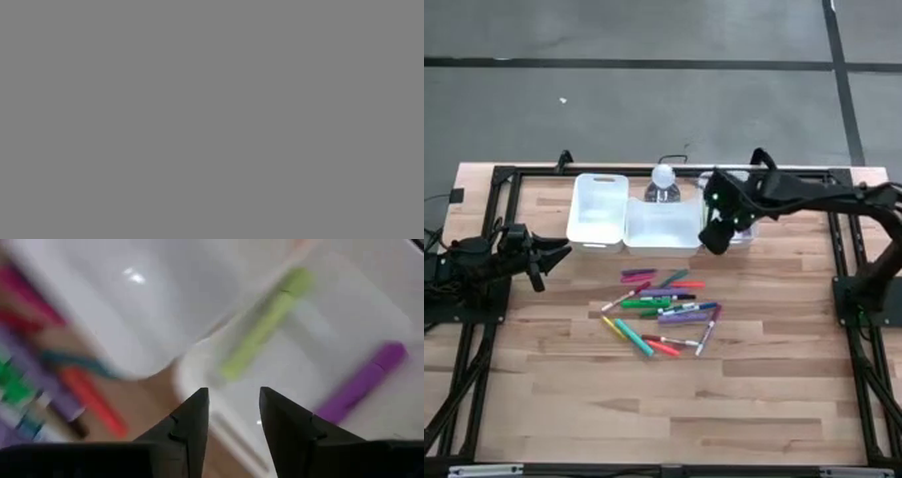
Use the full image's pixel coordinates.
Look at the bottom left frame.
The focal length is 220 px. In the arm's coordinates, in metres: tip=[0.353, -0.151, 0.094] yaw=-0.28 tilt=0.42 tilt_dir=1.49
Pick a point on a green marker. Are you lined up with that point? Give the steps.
Green marker: pixel (265, 322)
Going straight down, the gripper lands at: (236, 384)
Offset right in the image ≈ 0.026 m
Offset up in the image ≈ 0.055 m
Image right, in the arm's axes = (cos(yaw), sin(yaw)) = (cos(-0.28), sin(-0.28)) = (0.961, -0.276)
Image up, in the arm's axes = (-sin(yaw), cos(yaw)) = (0.276, 0.961)
Move = offset right * image right + offset up * image up = 0.026 * (0.961, -0.276) + 0.055 * (0.276, 0.961) = (0.040, 0.046) m
Target = tip + move = (0.353, -0.151) + (0.040, 0.046) = (0.393, -0.105) m
Distance to move = sqrt(0.040^2 + 0.046^2) = 0.061 m
Lined up (within 0.02 m)? 0.061 >= 0.02, so no
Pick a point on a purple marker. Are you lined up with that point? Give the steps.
Purple marker: pixel (361, 382)
Going straight down, the gripper lands at: (236, 384)
Offset right in the image ≈ 0.108 m
Offset up in the image ≈ 0.003 m
Image right, in the arm's axes = (cos(yaw), sin(yaw)) = (cos(-0.28), sin(-0.28)) = (0.961, -0.276)
Image up, in the arm's axes = (-sin(yaw), cos(yaw)) = (0.276, 0.961)
Move = offset right * image right + offset up * image up = 0.108 * (0.961, -0.276) + 0.003 * (0.276, 0.961) = (0.105, -0.027) m
Target = tip + move = (0.353, -0.151) + (0.105, -0.027) = (0.458, -0.178) m
Distance to move = sqrt(0.105^2 + (-0.027)^2) = 0.108 m
Lined up (within 0.02 m)? 0.108 >= 0.02, so no
